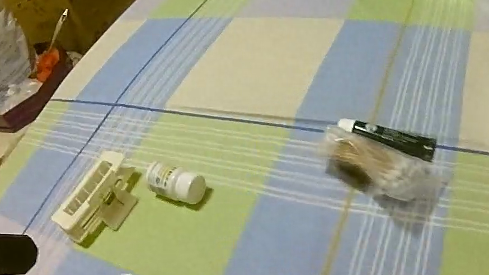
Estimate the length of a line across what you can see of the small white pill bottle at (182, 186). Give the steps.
True size ≈ 5.5 cm
Edges: (143, 174), (205, 193)
Apparent size = √((205 - 143)² + (193 - 174)²) = 65 px
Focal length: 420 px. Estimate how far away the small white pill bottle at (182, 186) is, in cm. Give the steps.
Distance from the camera = focal length · true size / apparent size = 420 · 5.5 / 65 = 35.5 cm
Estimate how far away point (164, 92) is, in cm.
44.9
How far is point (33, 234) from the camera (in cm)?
35.9
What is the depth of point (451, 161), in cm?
31.5
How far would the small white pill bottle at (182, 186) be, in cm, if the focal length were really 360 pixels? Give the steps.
Distance from the camera = focal length · true size / apparent size = 360 · 5.5 / 65 = 30.5 cm
